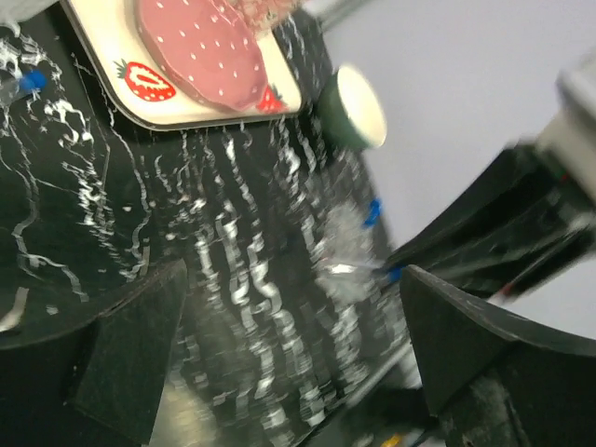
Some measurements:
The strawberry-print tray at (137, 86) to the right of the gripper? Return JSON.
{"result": false}
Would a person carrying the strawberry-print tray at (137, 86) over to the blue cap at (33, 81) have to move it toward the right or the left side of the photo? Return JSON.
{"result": "left"}
